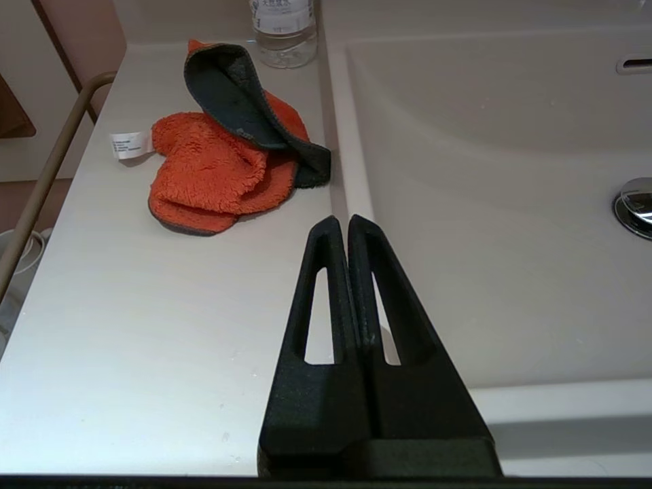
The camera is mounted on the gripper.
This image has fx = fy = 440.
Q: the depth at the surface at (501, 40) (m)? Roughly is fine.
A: Looks like 0.41 meters.
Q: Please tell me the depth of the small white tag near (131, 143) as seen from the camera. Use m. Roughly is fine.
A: 0.37 meters, roughly.
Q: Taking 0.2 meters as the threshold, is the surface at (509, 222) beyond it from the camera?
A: Yes.
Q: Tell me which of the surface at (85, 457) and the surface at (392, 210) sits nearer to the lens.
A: The surface at (85, 457), I think.
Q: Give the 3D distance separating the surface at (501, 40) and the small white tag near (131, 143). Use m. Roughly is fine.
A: Best guess: 0.34 meters.
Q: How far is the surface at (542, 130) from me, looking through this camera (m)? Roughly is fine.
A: About 0.46 meters.
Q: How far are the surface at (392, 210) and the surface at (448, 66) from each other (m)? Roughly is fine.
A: About 0.16 meters, straight-line.
